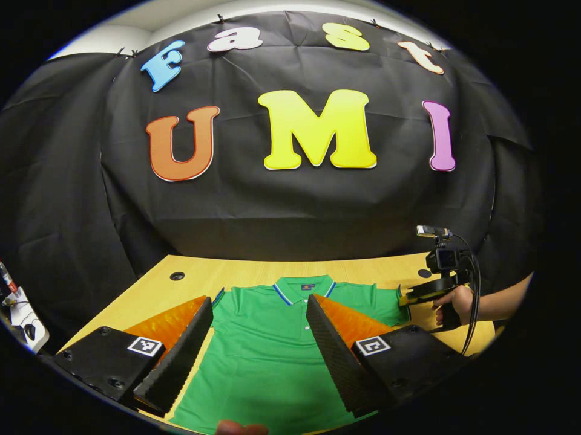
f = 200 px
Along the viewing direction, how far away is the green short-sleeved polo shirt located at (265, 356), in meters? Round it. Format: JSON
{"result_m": 0.27}

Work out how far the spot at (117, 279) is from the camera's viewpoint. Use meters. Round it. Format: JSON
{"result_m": 0.54}

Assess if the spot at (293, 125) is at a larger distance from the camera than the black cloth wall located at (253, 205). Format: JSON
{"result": false}

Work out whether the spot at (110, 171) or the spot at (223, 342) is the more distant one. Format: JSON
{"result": "spot at (110, 171)"}

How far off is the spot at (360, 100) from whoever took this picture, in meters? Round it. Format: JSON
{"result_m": 0.48}

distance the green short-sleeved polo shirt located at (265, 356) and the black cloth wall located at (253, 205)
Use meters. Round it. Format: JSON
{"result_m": 0.48}

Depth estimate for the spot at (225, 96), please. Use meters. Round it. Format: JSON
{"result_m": 0.49}

